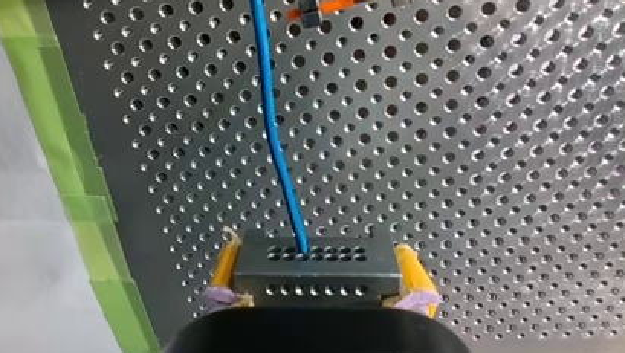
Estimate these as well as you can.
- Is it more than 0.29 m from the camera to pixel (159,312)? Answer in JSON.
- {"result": true}
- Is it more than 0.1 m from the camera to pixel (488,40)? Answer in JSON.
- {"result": true}
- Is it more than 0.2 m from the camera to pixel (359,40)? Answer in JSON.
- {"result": true}
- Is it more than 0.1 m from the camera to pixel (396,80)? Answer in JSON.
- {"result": true}
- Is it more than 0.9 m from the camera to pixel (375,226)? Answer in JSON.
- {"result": false}
